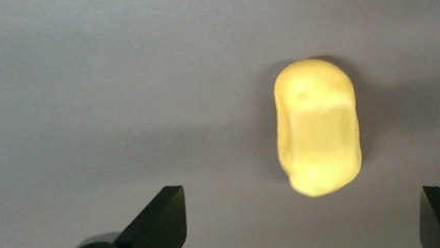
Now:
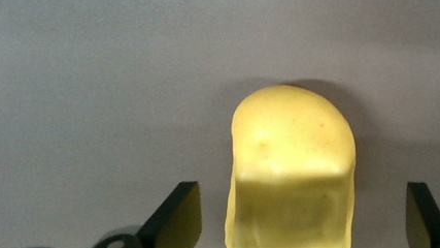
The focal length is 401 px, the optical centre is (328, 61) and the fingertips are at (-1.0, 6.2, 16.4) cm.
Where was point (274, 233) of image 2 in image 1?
[316, 149]
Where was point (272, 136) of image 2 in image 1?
[306, 91]
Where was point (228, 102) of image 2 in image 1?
[264, 80]
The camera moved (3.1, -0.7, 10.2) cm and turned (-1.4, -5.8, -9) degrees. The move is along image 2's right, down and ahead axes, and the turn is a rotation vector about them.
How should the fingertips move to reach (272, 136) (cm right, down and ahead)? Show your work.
Same point in image 1: (306, 91)
Lens distortion: small
With the camera's turn undone = (306, 91) rotated by (1.4, 5.8, 9) degrees = (343, 81)
Shift in x = 343 − 272 = 71 px
Pixels from centre = 343 − 328 = 15 px
Depth = (focal length × move right − pixels from centre × move ahead) ÷ shift = (401 × 3.1 − 15 × 10.2) ÷ 71 = (1243.1 − 153) ÷ 71 = 1090.1 ÷ 71 = 15.4 cm
Right of the camera = (x − centre x) × depth ÷ focal length = (272 − 328) × 15.4 ÷ 401 = -2.2 cm
Down from the camera = (y − centre y) × depth ÷ focal length = (136 − 61) × 15.4 ÷ 401 = 2.9 cm
Offset = (right, down, depth) − fingertips = (-2.2, 2.9, 15.4) − (-1.0, 6.2, 16.4) = (-1.2, -3.3, -1.0) cm
Would the fingertips close on that exact spot? no
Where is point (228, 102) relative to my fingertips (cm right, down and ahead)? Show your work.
Same point in image 1: (264, 80)
Lens distortion: small
With the camera's turn undone = (264, 80) rotated by (1.4, 5.8, 9) degrees = (304, 63)
Shift in x = 304 − 228 = 76 px
Pixels from centre = 304 − 328 = -24 px
Depth = (focal length × move right − pixels from centre × move ahead) ÷ shift = (401 × 3.1 − (-24) × 10.2) ÷ 76 = (1243.1 − (-244.8)) ÷ 76 = 1487.9 ÷ 76 = 19.6 cm
Right of the camera = (x − centre x) × depth ÷ focal length = (228 − 328) × 19.6 ÷ 401 = -4.9 cm
Down from the camera = (y − centre y) × depth ÷ focal length = (102 − 61) × 19.6 ÷ 401 = 2.0 cm
Offset = (right, down, depth) − fingertips = (-4.9, 2.0, 19.6) − (-1.0, 6.2, 16.4) = (-3.9, -4.2, 3.2) cm
Would the fingertips close on that exact spot? no
